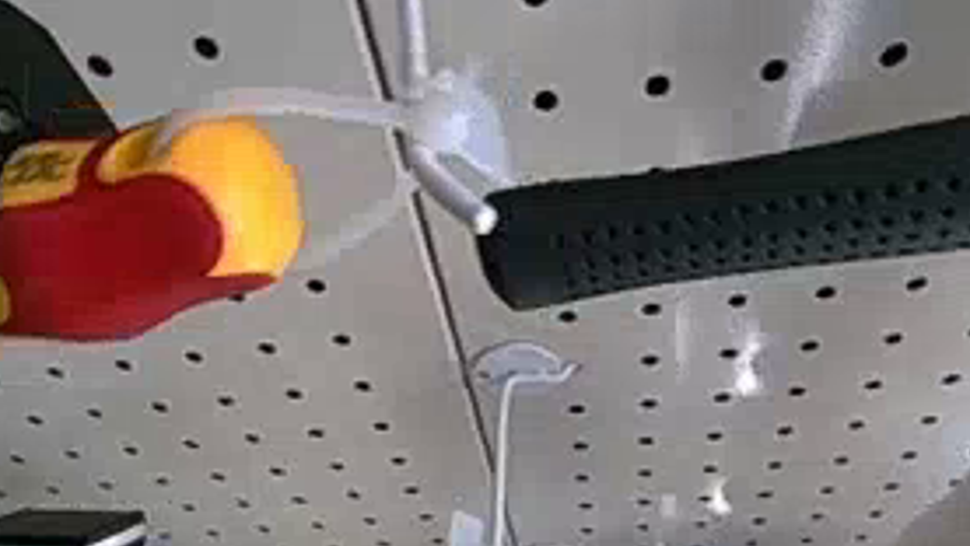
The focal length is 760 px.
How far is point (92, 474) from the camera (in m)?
0.358
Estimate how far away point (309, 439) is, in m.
0.334
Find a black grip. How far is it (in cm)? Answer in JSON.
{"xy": [845, 187], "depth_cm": 12.0}
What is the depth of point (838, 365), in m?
0.289
